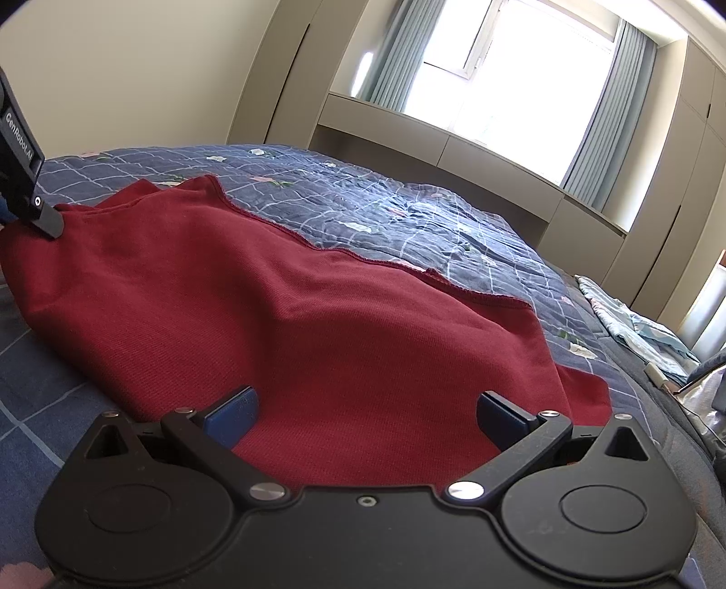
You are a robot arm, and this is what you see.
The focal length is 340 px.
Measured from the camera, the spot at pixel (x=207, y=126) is 152 centimeters away.
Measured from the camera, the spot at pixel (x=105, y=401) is 11 centimeters away.
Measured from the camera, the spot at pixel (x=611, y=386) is 30 centimeters away.
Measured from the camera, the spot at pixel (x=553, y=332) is 40 centimeters away.
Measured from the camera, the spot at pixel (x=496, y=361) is 21 centimeters away.
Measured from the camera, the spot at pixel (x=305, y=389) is 16 centimeters away.
